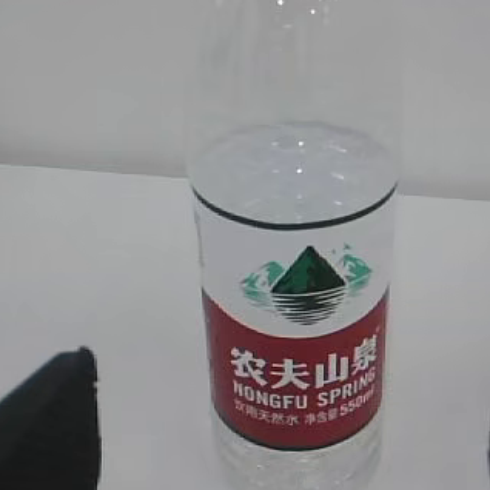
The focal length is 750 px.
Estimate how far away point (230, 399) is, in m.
0.25
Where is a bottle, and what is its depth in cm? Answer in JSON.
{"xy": [296, 113], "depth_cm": 20.1}
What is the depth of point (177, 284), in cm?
38.9
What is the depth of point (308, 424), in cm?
24.7
